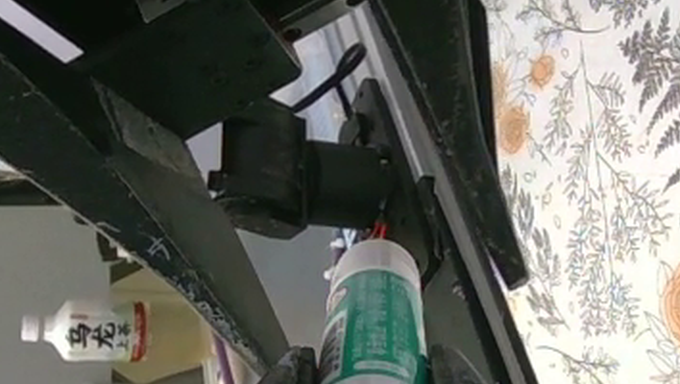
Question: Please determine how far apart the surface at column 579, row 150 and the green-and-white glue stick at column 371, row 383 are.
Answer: ~335mm

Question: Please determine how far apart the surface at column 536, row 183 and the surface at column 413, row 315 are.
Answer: ~327mm

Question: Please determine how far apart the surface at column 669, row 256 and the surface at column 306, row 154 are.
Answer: ~290mm

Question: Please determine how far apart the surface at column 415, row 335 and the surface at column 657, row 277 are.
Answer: ~259mm

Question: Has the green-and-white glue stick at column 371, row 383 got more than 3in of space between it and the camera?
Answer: yes

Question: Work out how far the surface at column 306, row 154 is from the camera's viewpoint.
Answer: ~589mm

